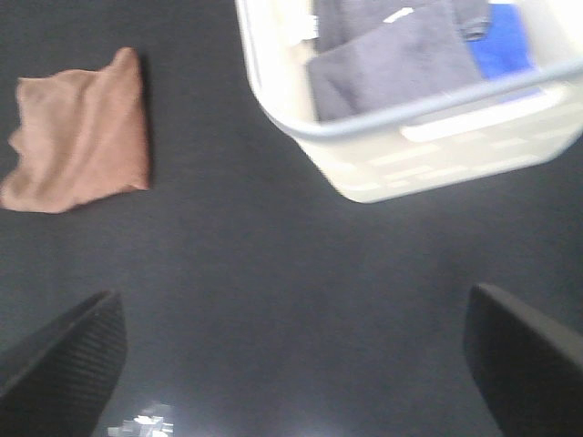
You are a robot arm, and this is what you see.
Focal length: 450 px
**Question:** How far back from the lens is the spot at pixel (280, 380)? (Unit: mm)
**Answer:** approx. 438 millimetres

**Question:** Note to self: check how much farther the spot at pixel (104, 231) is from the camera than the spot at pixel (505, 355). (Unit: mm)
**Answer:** approx. 436 millimetres

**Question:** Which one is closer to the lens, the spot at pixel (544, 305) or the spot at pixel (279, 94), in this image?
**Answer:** the spot at pixel (279, 94)

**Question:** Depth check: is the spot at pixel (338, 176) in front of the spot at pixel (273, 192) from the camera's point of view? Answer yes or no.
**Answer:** yes

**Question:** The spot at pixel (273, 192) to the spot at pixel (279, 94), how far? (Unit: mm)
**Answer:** approx. 195 millimetres

